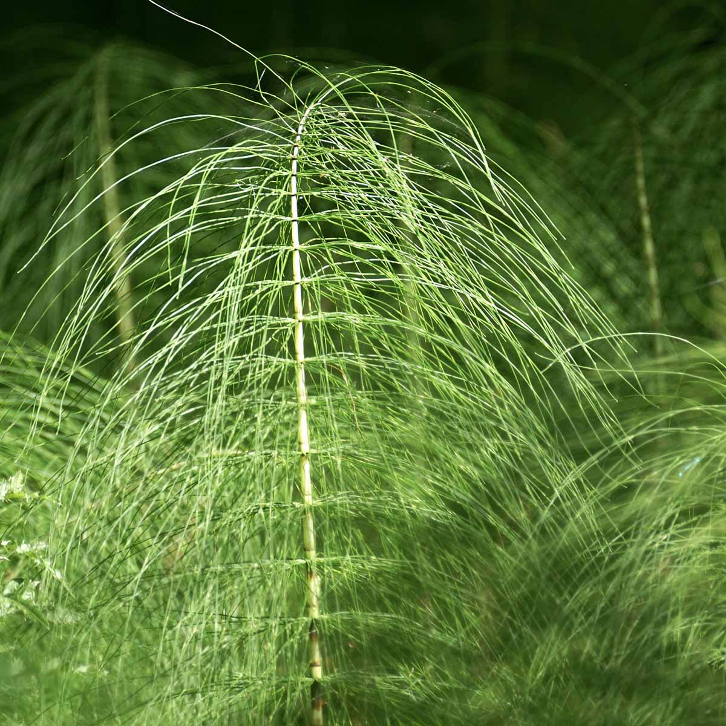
**Question:** How far is the horsetail plant at (x=302, y=454) from the surface at (x=574, y=75)?
**Answer:** around 1.34 metres

**Question:** Find the difference in distance from the camera, the pale green stem segment at (x=112, y=216) versus the horsetail plant at (x=302, y=454).
**Answer:** around 0.57 metres

**Question:** Guess how far the surface at (x=574, y=75) is from the lens.
**Answer:** around 2.30 metres

**Question:** Estimate how far the pale green stem segment at (x=112, y=216) lies from the surface at (x=630, y=219) in the physical scene.
**Answer:** around 0.66 metres

